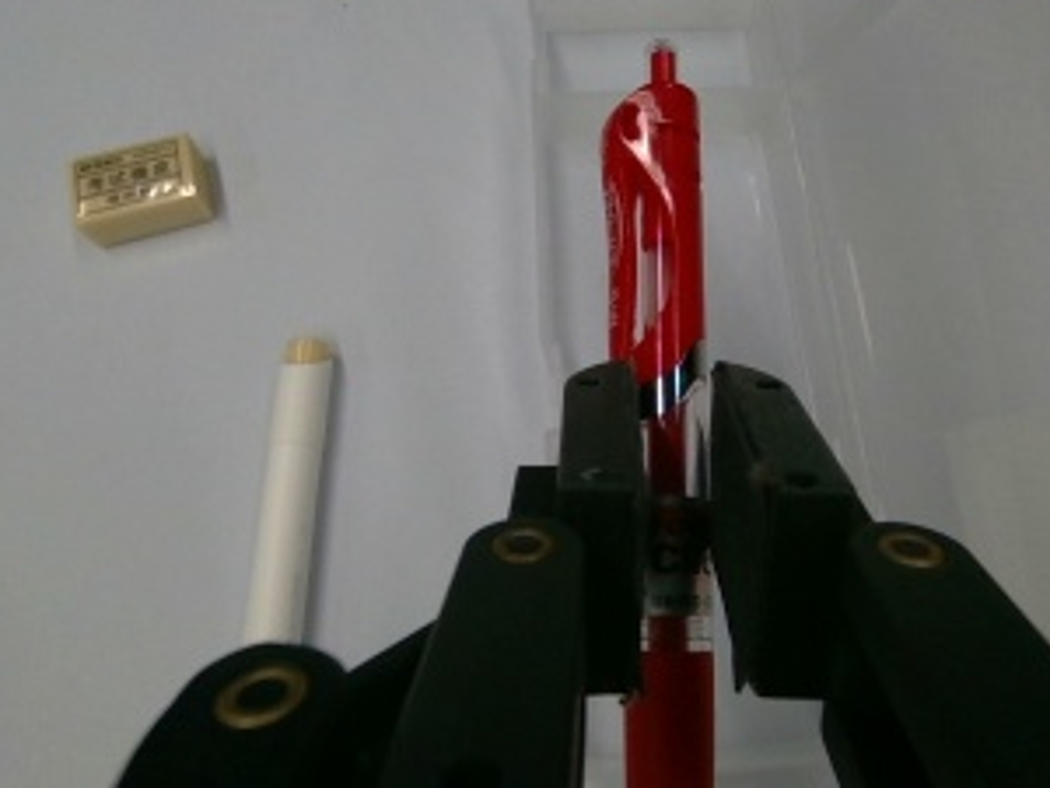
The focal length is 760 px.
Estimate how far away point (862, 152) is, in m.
0.228
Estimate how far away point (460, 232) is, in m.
0.216
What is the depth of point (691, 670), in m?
0.084
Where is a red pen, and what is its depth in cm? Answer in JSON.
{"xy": [649, 148], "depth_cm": 9.4}
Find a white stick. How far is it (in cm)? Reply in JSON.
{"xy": [302, 386], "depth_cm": 18.8}
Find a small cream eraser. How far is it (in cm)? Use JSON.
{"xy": [145, 190], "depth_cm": 20.5}
